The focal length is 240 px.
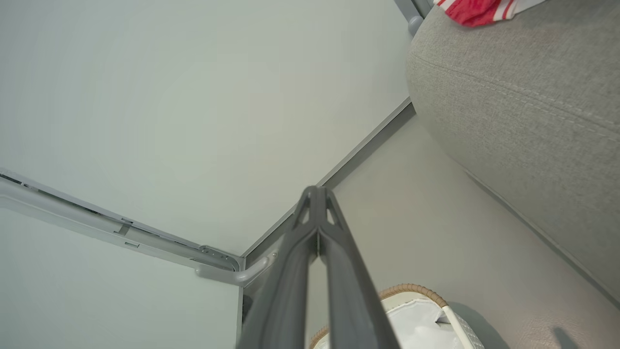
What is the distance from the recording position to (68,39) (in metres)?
0.459

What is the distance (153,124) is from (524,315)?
842 mm

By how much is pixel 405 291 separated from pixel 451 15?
361 mm

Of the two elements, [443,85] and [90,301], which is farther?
[90,301]

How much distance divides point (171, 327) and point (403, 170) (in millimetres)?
744

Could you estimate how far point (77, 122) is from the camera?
55.3 cm

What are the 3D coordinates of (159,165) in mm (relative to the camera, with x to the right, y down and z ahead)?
(-424, -23, 662)

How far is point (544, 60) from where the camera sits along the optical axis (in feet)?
0.561

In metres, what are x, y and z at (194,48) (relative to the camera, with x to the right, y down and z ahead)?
(-0.256, -0.280, 0.518)

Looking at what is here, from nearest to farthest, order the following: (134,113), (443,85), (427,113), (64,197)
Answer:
(443,85)
(427,113)
(134,113)
(64,197)

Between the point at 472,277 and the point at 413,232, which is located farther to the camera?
the point at 413,232

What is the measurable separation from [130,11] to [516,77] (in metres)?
0.650

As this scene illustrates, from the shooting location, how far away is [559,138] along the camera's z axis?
0.164 m

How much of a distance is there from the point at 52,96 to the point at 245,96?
1.431 feet

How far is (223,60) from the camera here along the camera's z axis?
1.781 feet

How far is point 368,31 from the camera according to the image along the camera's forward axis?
1.826 ft

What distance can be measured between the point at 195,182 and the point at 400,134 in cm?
64.6

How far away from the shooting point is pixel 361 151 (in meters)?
0.830

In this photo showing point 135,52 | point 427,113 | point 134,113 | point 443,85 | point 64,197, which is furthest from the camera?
point 64,197

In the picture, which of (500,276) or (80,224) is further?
(80,224)

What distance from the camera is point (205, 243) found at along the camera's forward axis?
86.7cm

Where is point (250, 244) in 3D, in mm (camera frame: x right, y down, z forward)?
(-229, 271, 910)

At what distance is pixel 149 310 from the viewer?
59.0 centimetres
